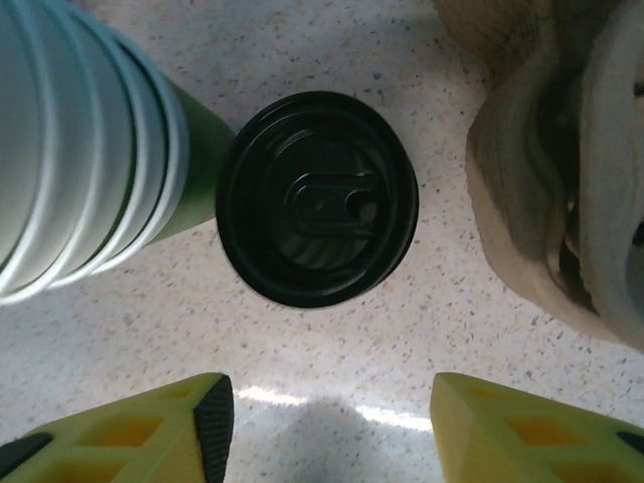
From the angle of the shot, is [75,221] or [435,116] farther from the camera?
[435,116]

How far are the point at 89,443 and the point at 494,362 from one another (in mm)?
221

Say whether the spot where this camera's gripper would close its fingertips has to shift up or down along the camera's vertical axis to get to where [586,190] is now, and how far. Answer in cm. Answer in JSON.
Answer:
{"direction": "up", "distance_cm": 4.7}

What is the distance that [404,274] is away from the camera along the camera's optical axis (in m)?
0.23

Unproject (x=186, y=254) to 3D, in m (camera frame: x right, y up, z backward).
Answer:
(-0.087, -0.005, -0.250)

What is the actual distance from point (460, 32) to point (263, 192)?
4.29 inches

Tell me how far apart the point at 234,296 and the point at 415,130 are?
147mm

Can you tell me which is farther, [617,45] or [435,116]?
[435,116]

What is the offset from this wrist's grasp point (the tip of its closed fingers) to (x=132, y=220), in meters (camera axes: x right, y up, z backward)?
(-0.063, 0.043, -0.034)

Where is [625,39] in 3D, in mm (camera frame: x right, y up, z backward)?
(65, 44, -84)

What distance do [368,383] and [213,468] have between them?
0.17 meters

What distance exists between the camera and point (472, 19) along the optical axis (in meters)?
0.15

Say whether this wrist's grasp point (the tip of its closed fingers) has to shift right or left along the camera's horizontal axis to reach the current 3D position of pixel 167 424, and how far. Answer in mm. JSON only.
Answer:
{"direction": "left", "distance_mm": 28}

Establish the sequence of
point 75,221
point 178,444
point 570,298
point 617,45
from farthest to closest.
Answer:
point 570,298, point 75,221, point 617,45, point 178,444

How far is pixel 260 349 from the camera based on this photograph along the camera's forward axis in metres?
0.25

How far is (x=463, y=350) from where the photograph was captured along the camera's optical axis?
232 mm

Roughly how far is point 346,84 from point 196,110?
0.09 metres

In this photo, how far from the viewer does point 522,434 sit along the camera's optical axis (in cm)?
6.9

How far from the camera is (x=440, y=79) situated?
0.21 metres

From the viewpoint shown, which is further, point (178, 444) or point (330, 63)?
point (330, 63)

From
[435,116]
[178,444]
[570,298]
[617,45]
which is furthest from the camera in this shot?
[435,116]

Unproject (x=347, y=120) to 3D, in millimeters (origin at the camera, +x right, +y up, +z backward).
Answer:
(10, 52, -163)

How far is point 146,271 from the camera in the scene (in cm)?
25.6

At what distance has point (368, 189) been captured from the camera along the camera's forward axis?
17.4 cm

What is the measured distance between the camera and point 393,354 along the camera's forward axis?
239 mm

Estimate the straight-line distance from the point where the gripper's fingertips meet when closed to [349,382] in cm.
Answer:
16.1

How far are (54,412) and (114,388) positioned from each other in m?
0.05
